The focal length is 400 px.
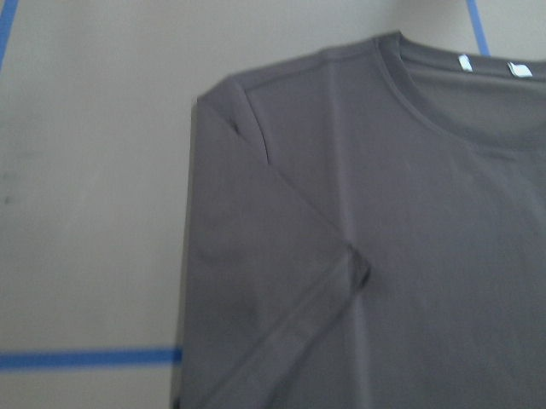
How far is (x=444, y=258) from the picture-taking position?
284mm

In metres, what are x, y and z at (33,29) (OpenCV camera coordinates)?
(-0.181, -0.134, 0.297)

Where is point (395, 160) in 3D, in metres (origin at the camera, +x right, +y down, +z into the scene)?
(0.094, -0.036, 0.307)

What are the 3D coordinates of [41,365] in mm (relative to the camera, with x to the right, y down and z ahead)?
(-130, 89, 221)

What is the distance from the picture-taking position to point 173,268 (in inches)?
9.90

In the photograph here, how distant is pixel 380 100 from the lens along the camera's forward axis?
1.069 feet

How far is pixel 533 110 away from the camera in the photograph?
0.35 meters

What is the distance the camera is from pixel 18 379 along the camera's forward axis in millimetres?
217

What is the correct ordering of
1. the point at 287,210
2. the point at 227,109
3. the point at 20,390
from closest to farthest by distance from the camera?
the point at 20,390, the point at 287,210, the point at 227,109

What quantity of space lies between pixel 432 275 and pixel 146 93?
245 millimetres

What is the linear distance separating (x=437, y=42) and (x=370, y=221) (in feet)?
0.64

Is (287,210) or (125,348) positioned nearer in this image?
(125,348)

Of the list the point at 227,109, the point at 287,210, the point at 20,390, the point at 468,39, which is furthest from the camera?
the point at 468,39

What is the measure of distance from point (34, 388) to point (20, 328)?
0.112 feet

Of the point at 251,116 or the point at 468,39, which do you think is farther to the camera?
the point at 468,39

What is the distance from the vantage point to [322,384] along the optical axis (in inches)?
9.45

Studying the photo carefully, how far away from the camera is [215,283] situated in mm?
250

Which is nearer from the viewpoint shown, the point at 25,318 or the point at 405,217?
the point at 25,318

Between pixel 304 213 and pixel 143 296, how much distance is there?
11.9 cm

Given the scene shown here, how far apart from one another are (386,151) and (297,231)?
0.10m

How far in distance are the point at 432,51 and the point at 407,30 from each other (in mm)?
31

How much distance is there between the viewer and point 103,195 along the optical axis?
261 millimetres

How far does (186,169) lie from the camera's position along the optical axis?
278 mm
